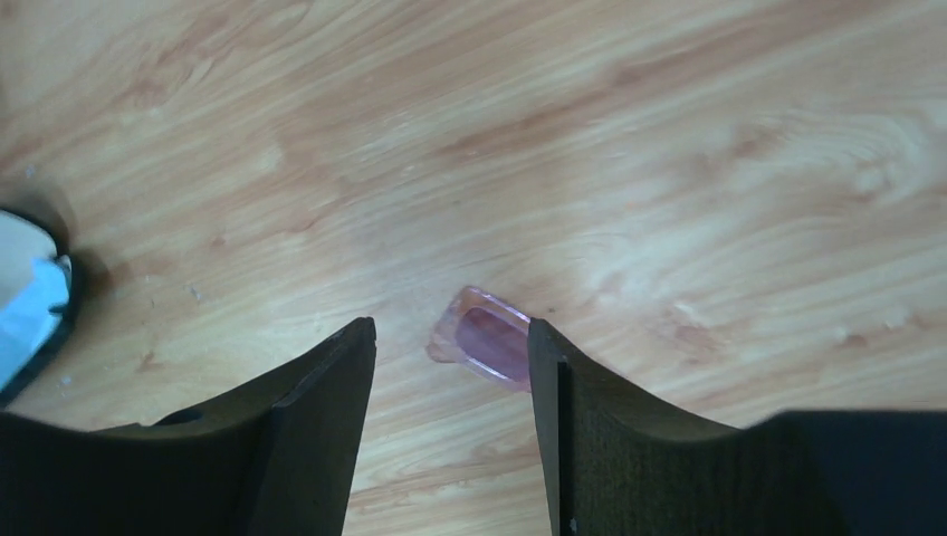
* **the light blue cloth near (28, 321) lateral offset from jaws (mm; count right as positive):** -296
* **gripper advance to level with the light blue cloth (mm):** 99
